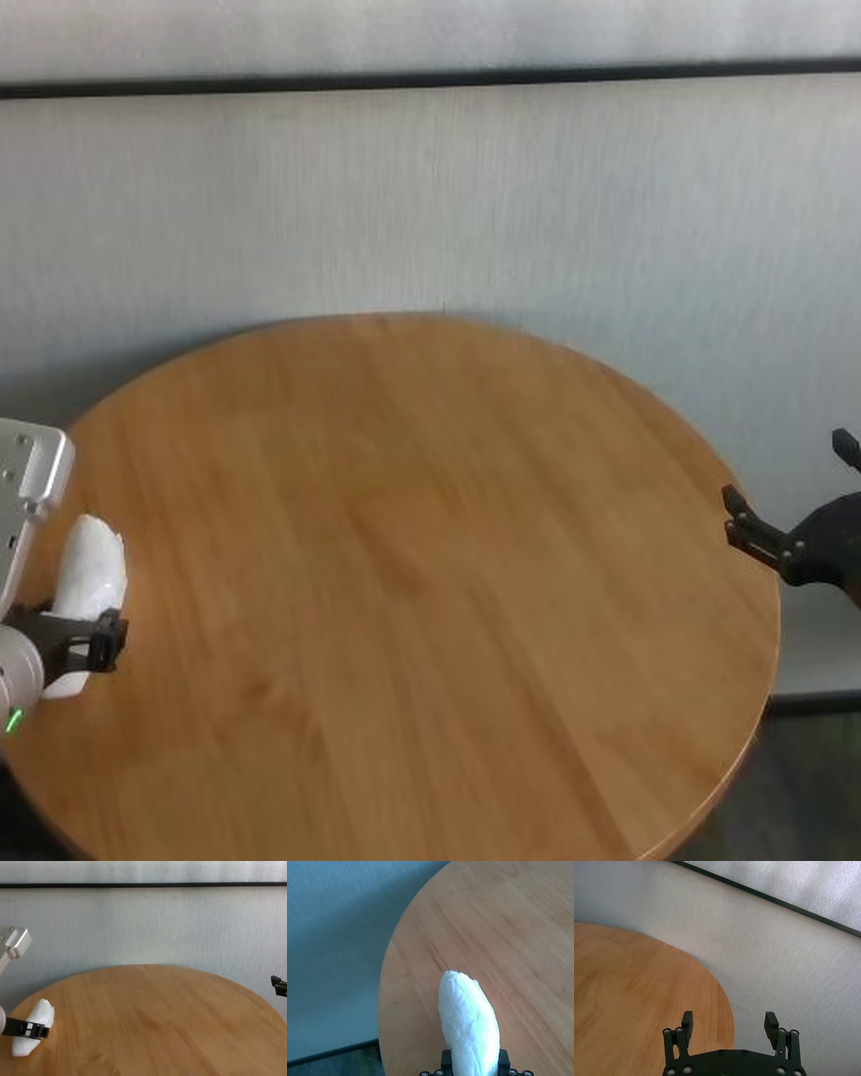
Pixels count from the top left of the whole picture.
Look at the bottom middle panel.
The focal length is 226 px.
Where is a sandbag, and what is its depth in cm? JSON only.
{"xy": [470, 1035], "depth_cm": 15.9}
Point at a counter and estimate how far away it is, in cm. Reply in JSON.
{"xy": [555, 957], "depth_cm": 24.3}
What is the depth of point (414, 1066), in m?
0.20
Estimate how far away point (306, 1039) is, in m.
0.81
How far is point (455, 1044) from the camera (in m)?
0.16
